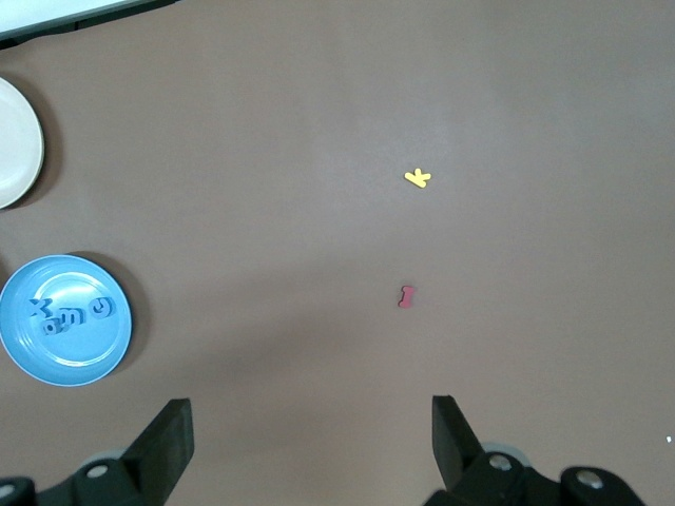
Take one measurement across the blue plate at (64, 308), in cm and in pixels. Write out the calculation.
Physical span ≈ 19.8 cm
Opposite edges: (65, 255), (65, 386)
Span in pixels = 386 - 255 = 131 px
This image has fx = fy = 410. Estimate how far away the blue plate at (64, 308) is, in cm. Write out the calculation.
Distance = focal length * physical span / span in pixels = 410 * 19.8 / 131 = 62.0 cm
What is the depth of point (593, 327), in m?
0.613
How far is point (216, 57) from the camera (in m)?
0.578
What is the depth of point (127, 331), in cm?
60.3
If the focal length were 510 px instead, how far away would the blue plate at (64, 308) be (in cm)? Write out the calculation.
Distance = focal length * physical span / span in pixels = 510 * 19.8 / 131 = 77.1 cm
